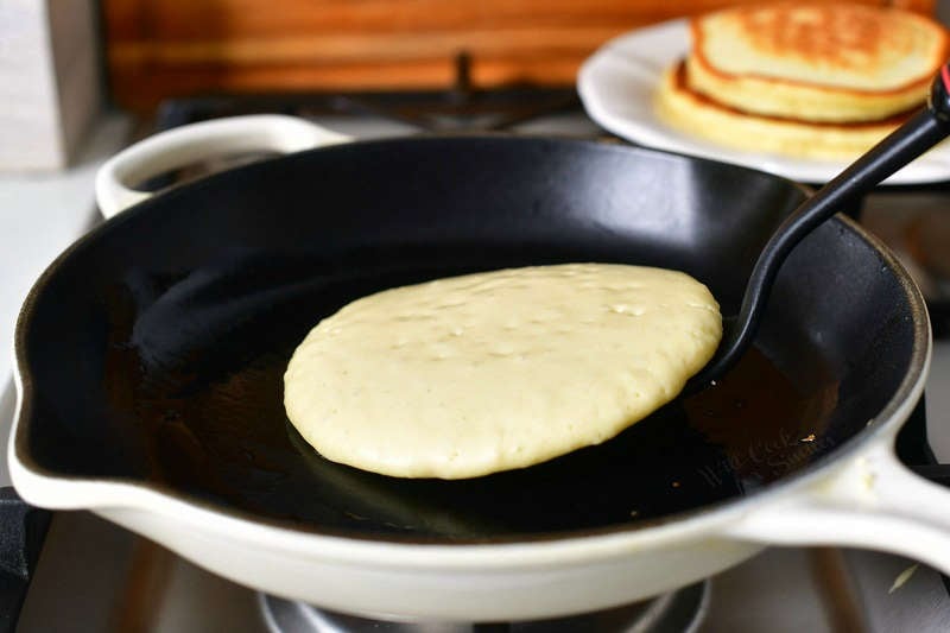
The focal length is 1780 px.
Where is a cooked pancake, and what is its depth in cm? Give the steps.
Location: (498, 367)
Opposite edges: (287, 406), (719, 324)
Apparent size = √((719 - 287)² + (406 - 324)²) = 440 px
Physical size ≈ 12.5 cm
Depth = focal length · physical size / apparent size = 1780 · 12.5 / 440 = 50.6 cm
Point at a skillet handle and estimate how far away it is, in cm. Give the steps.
Location: (201, 150)
Opposite edges: (96, 181), (348, 138)
Apparent size = √((348 - 96)² + (181 - 138)²) = 256 px
Physical size ≈ 8.9 cm
Depth = focal length · physical size / apparent size = 1780 · 8.9 / 256 = 61.9 cm
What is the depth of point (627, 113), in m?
0.685
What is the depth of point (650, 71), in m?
0.738
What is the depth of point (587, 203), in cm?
62.0
